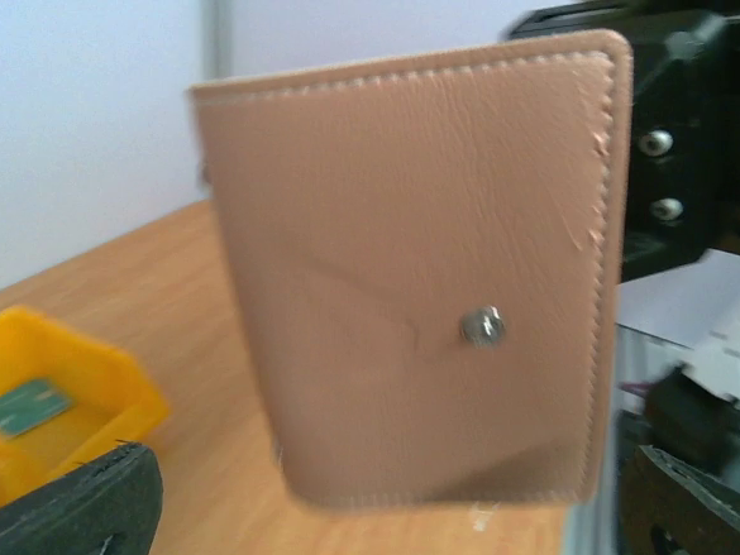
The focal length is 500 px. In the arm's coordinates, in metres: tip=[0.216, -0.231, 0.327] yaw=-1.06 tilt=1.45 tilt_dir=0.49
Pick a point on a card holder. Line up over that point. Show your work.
Card holder: pixel (420, 209)
Going straight down, the gripper lands: below the picture
Offset right in the picture ~ -0.001 m
Offset up in the picture ~ 0.025 m
Picture right, in the arm's axes = (cos(yaw), sin(yaw)) = (cos(-1.06), sin(-1.06)) = (0.489, -0.872)
Picture up, in the arm's axes = (-sin(yaw), cos(yaw)) = (0.872, 0.489)
Move = offset right * picture right + offset up * picture up = -0.001 * (0.489, -0.872) + 0.025 * (0.872, 0.489) = (0.021, 0.013) m
New position = tip + move = (0.216, -0.231) + (0.021, 0.013) = (0.237, -0.218) m
Length of the move = sqrt(0.021**2 + 0.013**2) = 0.025 m
Lined up already (within 0.02 m)? 0.025 >= 0.02, so no
